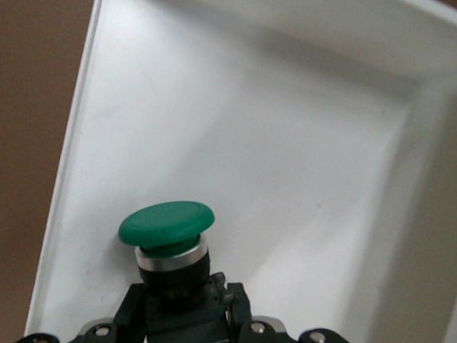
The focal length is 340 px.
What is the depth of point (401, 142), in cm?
18.9
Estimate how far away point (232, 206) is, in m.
0.17
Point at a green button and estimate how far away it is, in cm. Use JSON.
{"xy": [167, 229], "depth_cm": 12.5}
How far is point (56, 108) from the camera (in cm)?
22.1
